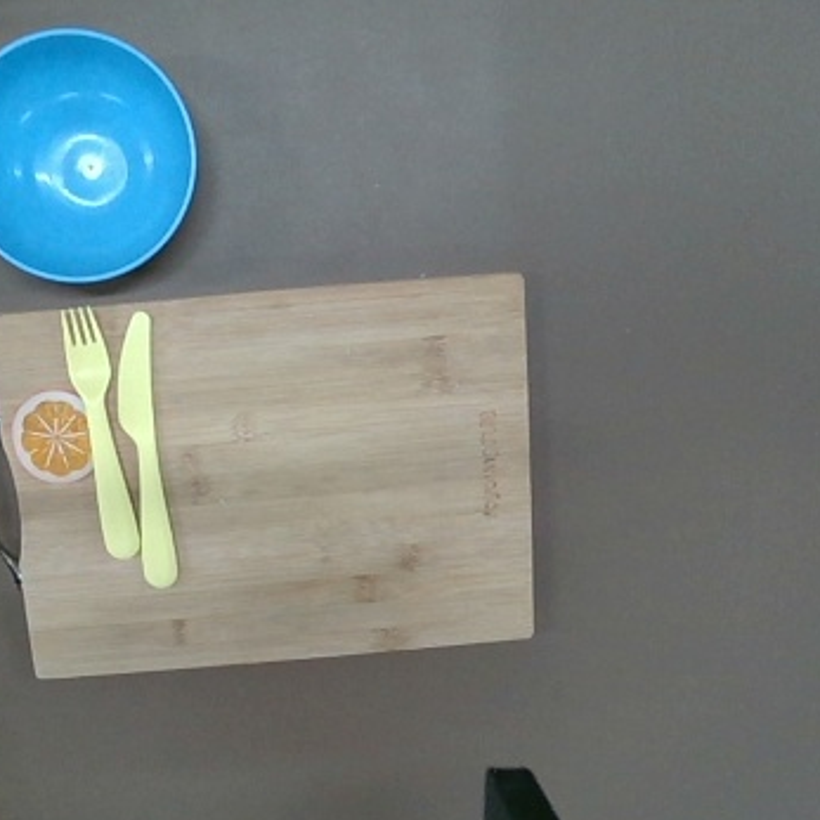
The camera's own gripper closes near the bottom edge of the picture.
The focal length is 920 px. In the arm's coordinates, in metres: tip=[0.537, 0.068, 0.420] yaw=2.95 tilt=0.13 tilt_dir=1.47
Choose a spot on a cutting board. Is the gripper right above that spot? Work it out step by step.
Cutting board: pixel (343, 426)
Going straight down, the gripper lands at: (250, 402)
Error right in the picture ≈ 0.057 m
Error up in the picture ≈ -0.016 m
Picture right, in the arm's axes = (cos(yaw), sin(yaw)) = (cos(2.95), sin(2.95)) = (-0.982, 0.190)
Picture up, in the arm's axes = (-sin(yaw), cos(yaw)) = (-0.190, -0.982)
Move = error right · picture right + error up · picture up = 0.057 · (-0.982, 0.190) + (-0.016) · (-0.190, -0.982) = (-0.053, 0.027) m
Goal = tip + move = (0.537, 0.068) + (-0.053, 0.027) = (0.484, 0.095) m
Distance to move = √((-0.053)² + 0.027²) = 0.059 m
Lined up (within 0.02 m)? 0.059 ≥ 0.02, so no
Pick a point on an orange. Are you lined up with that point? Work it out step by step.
Orange: pixel (55, 450)
Going straight down, the gripper lands at: (250, 402)
Error right in the picture ≈ -0.120 m
Error up in the picture ≈ -0.026 m
Picture right, in the arm's axes = (cos(yaw), sin(yaw)) = (cos(2.95), sin(2.95)) = (-0.982, 0.190)
Picture up, in the arm's axes = (-sin(yaw), cos(yaw)) = (-0.190, -0.982)
Move = error right · picture right + error up · picture up = -0.120 · (-0.982, 0.190) + (-0.026) · (-0.190, -0.982) = (0.123, 0.003) m
Goal = tip + move = (0.537, 0.068) + (0.123, 0.003) = (0.660, 0.071) m
Distance to move = √(0.123² + 0.003²) = 0.123 m
Lined up (within 0.02 m)? 0.123 ≥ 0.02, so no
